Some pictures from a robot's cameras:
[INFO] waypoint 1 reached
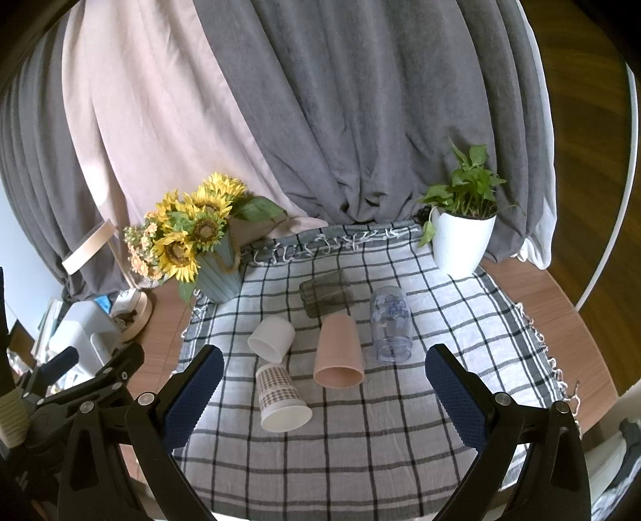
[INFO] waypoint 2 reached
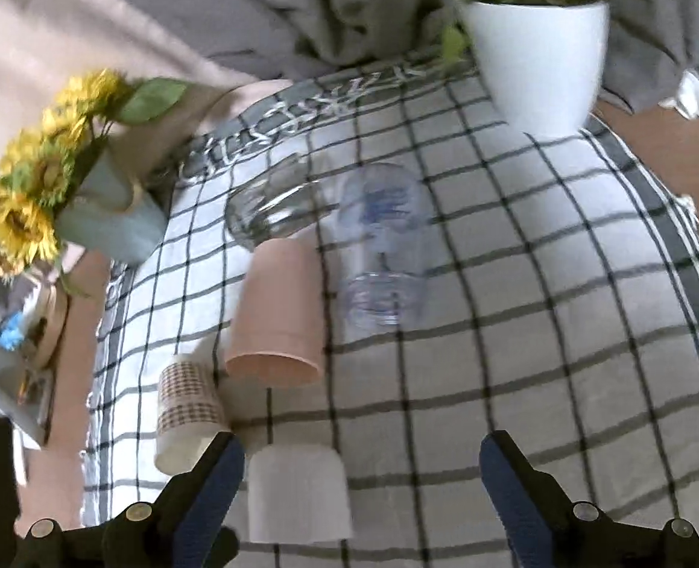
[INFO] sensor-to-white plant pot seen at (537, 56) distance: 24.5cm
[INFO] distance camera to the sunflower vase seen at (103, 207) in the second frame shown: 39.2cm
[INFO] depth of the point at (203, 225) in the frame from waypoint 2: 46.6cm
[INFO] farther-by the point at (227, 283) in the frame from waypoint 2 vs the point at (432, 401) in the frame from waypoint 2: 14.3cm
